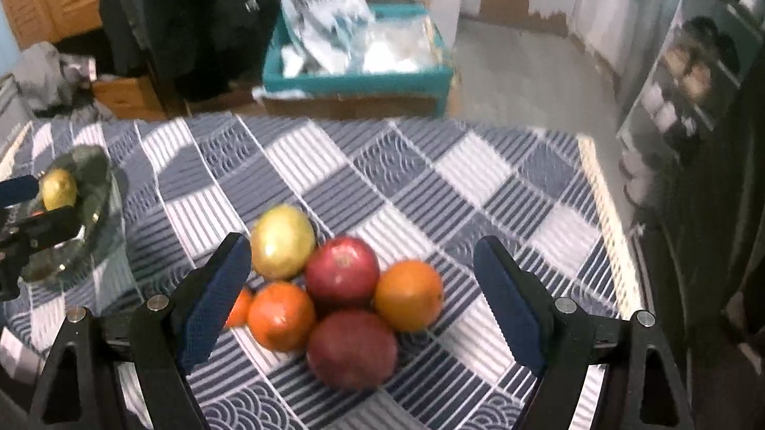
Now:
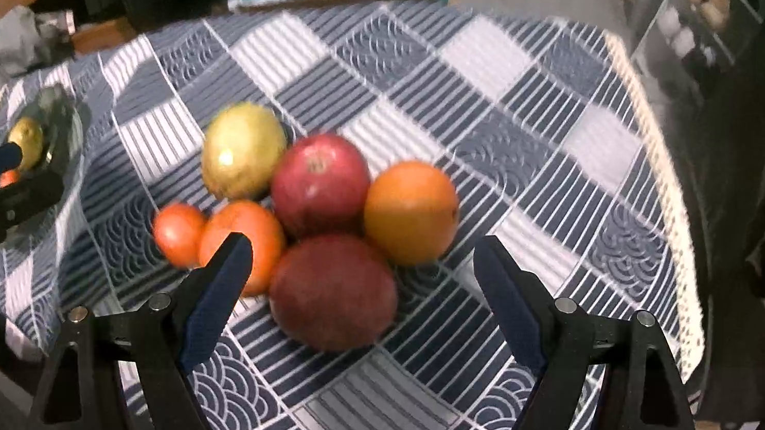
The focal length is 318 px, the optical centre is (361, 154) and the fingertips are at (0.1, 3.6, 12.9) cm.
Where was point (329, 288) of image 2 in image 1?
[350, 344]
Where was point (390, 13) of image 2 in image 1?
[397, 130]
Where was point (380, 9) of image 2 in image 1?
[389, 125]
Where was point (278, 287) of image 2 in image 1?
[314, 344]
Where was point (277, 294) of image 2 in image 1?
[313, 349]
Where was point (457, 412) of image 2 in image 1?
out of view
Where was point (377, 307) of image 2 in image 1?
[384, 359]
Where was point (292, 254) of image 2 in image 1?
[324, 322]
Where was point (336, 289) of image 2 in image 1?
[355, 344]
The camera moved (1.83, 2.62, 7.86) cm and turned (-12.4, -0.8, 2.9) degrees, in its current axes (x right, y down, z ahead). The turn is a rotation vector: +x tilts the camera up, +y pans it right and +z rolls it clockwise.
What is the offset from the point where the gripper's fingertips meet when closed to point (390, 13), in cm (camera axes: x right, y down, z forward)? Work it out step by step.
In image 1: (397, 130)
Lens distortion: too large to triangulate
Depth ≈ 30.4 cm
Right of the camera ≈ 3.0 cm
Down from the camera ≈ -14.5 cm
Offset = (right, down, depth) - fingertips = (3.0, -14.5, 30.4) - (0.1, 3.6, 12.9) = (2.9, -18.1, 17.5) cm
Between the fingers? no
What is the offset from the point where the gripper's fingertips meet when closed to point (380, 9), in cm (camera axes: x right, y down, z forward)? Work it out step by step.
In image 1: (389, 125)
Lens distortion: too large to triangulate
Depth ≈ 30.5 cm
Right of the camera ≈ 2.0 cm
Down from the camera ≈ -15.1 cm
Offset = (right, down, depth) - fingertips = (2.0, -15.1, 30.5) - (0.1, 3.6, 12.9) = (1.9, -18.7, 17.6) cm
Between the fingers? no
